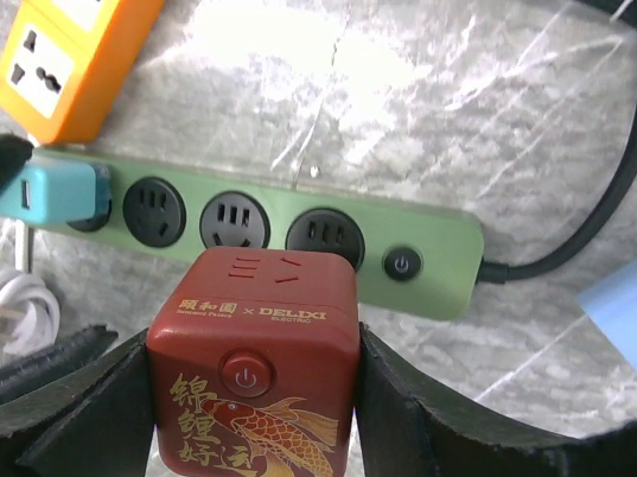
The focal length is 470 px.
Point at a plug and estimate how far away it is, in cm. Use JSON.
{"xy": [56, 190], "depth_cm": 20.5}
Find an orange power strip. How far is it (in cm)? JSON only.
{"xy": [71, 50], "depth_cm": 22.9}
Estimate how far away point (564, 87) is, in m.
0.191
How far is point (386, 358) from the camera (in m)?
0.115
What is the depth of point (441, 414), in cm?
8.0
